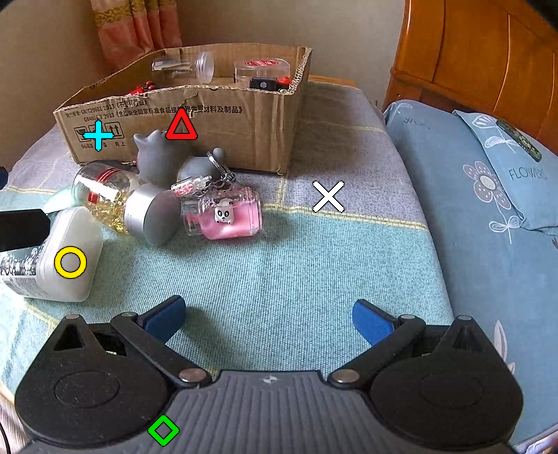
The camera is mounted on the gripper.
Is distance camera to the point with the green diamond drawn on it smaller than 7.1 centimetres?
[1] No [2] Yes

2

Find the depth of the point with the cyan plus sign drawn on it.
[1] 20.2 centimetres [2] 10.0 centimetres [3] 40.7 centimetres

1

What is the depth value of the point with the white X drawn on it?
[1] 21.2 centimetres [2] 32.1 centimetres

1

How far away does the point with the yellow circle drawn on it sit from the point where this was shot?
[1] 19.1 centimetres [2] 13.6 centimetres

2

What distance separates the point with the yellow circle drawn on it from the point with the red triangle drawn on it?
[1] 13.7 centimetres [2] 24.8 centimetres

1

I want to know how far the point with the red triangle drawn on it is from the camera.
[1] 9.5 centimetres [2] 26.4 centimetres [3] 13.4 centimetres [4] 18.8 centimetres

4

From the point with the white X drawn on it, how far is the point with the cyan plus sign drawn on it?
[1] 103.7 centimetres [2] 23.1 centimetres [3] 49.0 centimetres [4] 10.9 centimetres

2

